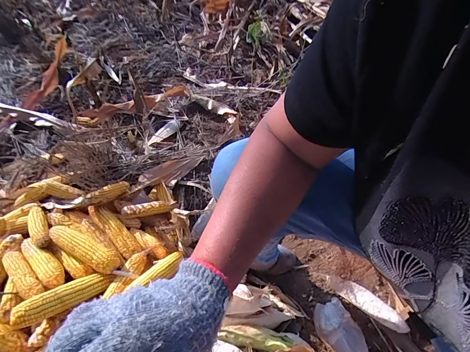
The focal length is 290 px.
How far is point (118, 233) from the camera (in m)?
0.810
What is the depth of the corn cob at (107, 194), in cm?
89.4
